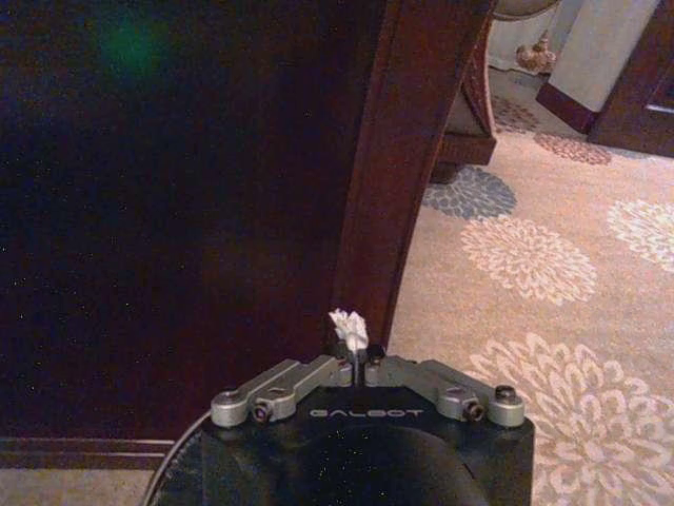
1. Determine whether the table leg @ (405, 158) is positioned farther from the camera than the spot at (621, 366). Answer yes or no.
No.
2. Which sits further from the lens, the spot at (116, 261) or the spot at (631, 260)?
spot at (631, 260)
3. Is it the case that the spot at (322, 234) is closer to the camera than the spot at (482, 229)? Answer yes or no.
Yes.
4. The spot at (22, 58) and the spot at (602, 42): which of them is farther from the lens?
spot at (602, 42)
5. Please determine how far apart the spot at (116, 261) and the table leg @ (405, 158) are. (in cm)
26.5
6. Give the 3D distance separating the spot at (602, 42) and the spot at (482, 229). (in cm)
126.2
